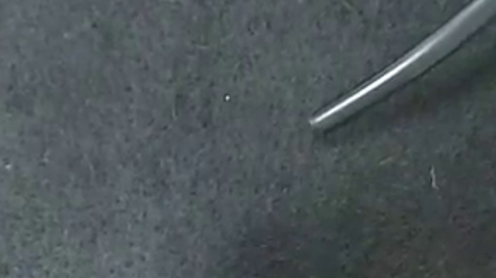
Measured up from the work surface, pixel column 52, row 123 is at 0.0cm.
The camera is 14.8cm above the work surface.
